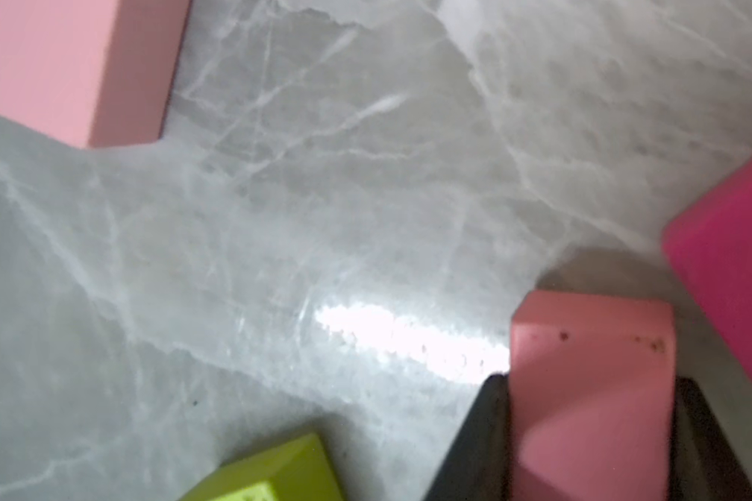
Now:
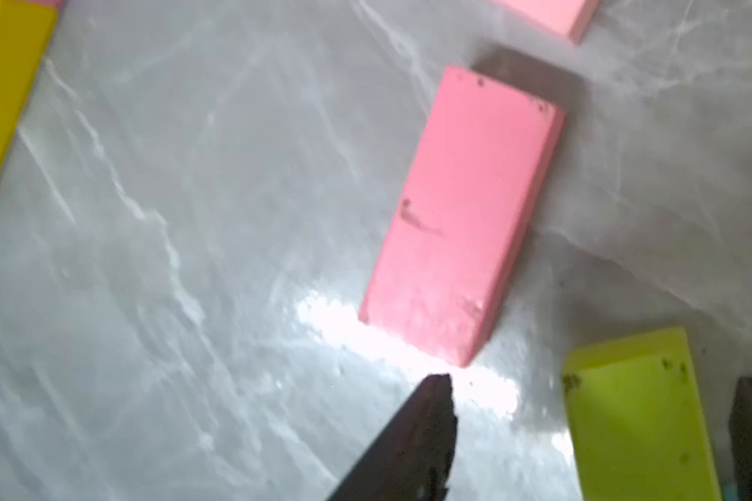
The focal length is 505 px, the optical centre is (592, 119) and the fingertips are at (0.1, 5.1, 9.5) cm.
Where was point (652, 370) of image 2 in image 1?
out of view
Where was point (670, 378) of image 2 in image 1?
out of view
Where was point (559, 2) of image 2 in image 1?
[70, 115]
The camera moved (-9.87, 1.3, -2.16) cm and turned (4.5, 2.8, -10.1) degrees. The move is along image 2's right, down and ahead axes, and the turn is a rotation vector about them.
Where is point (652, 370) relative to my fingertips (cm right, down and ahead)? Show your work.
Match in image 1: out of view, so can't triangulate
Estimated depth ≈ 11.0 cm
Right of the camera ≈ 1.3 cm
Down from the camera ≈ 5.1 cm
Offset = (right, down, depth) - fingertips = (1.3, 5.1, 11.0) - (0.1, 5.1, 9.5) = (1.2, 0.0, 1.5) cm
Is that point where the fingertips would close? maybe
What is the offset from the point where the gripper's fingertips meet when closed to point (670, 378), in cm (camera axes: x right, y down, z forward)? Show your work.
Match in image 1: out of view, so can't triangulate
Estimated depth ≈ 11.0 cm
Right of the camera ≈ 1.7 cm
Down from the camera ≈ 5.3 cm
Offset = (right, down, depth) - fingertips = (1.7, 5.3, 11.0) - (0.1, 5.1, 9.5) = (1.6, 0.2, 1.5) cm
Is that point where the fingertips would close? maybe
